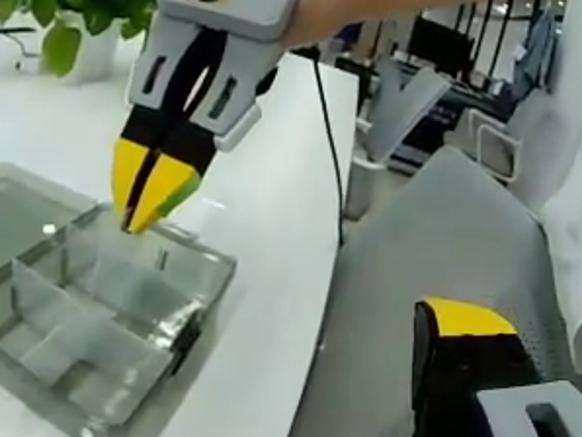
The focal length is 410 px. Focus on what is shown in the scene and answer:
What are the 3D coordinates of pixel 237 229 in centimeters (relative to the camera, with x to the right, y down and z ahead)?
(-5.4, 1.1, 41.4)

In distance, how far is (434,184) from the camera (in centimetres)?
37.3

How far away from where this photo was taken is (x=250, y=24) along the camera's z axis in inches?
7.81

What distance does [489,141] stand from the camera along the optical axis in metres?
2.271

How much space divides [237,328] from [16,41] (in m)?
0.865

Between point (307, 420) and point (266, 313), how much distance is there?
101 millimetres

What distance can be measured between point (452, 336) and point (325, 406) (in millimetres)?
186

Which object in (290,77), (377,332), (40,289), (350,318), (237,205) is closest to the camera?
(40,289)

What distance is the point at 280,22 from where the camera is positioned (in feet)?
0.650

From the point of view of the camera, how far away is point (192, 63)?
0.728 feet

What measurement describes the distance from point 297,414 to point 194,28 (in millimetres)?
256

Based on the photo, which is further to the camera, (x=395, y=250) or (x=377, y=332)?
(x=395, y=250)

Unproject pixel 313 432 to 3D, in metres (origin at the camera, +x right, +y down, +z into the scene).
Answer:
(0.023, 0.138, 0.241)

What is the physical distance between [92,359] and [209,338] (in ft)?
0.287

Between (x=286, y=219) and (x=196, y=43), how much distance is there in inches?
10.67

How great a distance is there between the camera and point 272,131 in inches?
28.37

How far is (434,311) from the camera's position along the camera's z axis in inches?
4.42

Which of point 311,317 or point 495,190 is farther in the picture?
point 311,317

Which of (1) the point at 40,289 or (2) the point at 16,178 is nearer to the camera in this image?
(1) the point at 40,289

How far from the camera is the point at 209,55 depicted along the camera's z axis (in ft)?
0.744

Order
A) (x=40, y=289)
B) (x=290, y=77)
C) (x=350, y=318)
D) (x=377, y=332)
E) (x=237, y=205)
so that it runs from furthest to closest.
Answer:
1. (x=290, y=77)
2. (x=237, y=205)
3. (x=350, y=318)
4. (x=377, y=332)
5. (x=40, y=289)

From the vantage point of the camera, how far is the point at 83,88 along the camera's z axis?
60.8cm

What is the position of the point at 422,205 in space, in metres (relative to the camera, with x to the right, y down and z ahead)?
(0.122, -0.007, 0.368)
